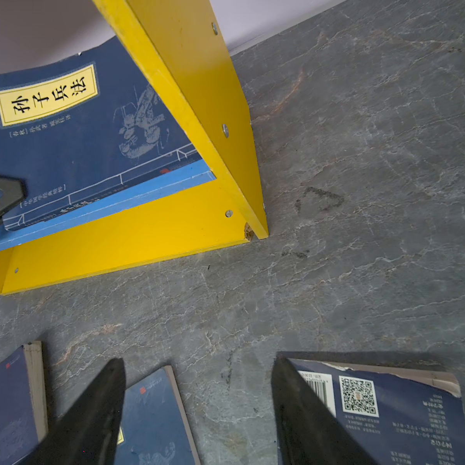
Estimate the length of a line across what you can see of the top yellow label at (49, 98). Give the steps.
Physical size ~ 2.9 cm
Edge pixels: (44, 81), (53, 113)
Size in pixels = sqrt((53 - 44)**2 + (113 - 81)**2) = 33 px
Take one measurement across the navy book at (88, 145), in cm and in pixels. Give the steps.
Physical size ~ 13.0 cm
Edge pixels: (64, 59), (103, 197)
Size in pixels = sqrt((103 - 64)**2 + (197 - 59)**2) = 143 px
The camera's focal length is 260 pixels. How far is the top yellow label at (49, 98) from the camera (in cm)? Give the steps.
Depth = focal length * physical size / size in pixels = 260 * 2.9 / 33 = 22.8 cm
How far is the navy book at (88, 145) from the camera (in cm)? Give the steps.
Depth = focal length * physical size / size in pixels = 260 * 13.0 / 143 = 23.6 cm
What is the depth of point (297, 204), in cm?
30.4
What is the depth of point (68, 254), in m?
0.44
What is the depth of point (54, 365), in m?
0.38
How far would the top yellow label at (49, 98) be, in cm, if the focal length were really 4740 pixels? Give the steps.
Depth = focal length * physical size / size in pixels = 4740 * 2.9 / 33 = 416.5 cm
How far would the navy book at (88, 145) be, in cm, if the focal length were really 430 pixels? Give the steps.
Depth = focal length * physical size / size in pixels = 430 * 13.0 / 143 = 39.1 cm
